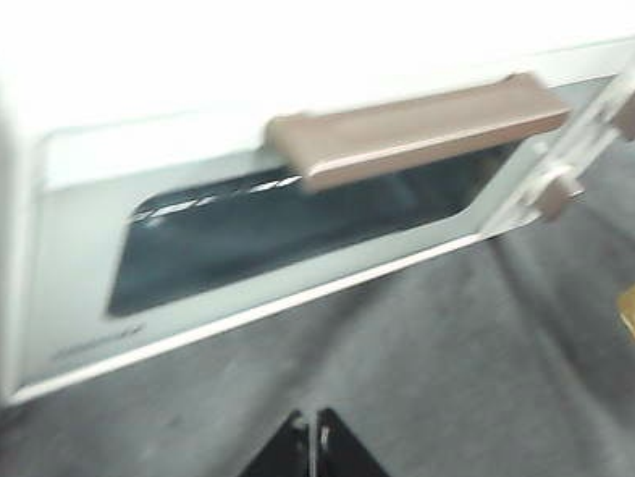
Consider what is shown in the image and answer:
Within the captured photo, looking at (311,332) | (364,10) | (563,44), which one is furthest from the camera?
(311,332)

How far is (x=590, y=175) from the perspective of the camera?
0.64 meters

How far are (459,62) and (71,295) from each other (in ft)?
0.57

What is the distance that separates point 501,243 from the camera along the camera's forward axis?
546mm

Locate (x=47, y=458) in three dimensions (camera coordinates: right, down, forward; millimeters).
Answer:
(-127, 104, 344)

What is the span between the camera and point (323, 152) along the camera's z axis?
0.797ft

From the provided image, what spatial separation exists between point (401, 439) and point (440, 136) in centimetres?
21.2

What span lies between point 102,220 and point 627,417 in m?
0.39

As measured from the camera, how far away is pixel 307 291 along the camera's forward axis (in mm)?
415

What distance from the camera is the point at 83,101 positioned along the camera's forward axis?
0.667ft

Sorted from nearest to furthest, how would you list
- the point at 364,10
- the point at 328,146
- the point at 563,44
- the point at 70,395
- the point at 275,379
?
the point at 328,146, the point at 364,10, the point at 563,44, the point at 70,395, the point at 275,379

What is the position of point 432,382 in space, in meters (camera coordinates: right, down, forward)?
(0.070, 0.088, 0.447)

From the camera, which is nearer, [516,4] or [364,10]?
[364,10]

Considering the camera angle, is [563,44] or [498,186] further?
[498,186]

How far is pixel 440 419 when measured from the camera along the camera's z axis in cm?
43.3

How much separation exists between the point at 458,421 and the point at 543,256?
0.17 m

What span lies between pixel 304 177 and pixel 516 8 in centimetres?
14.1

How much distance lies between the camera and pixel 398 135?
26.1cm

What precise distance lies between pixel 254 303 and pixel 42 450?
12.4cm

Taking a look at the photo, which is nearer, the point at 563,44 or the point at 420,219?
the point at 563,44

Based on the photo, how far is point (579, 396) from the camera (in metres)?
0.48

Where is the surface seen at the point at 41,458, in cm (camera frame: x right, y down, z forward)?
(-13.0, 10.3, 34.3)

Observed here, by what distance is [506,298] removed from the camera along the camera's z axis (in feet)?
1.68
